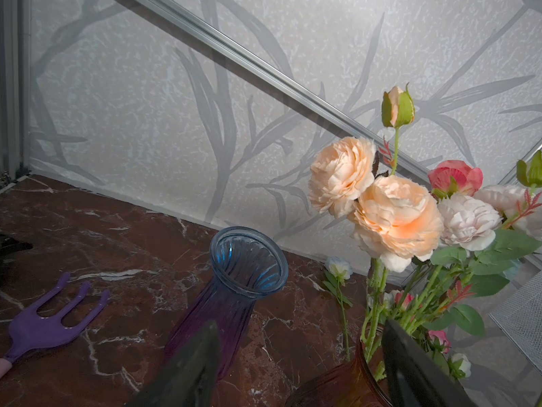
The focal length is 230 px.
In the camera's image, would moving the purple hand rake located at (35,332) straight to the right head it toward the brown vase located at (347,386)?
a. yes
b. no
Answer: a.
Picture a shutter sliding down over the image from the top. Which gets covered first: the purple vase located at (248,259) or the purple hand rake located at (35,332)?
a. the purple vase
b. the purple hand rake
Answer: a.
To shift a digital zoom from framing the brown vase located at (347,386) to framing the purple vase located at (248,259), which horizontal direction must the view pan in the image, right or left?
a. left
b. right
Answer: a.
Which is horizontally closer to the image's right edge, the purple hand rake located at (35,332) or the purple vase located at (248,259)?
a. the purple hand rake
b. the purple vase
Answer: b.
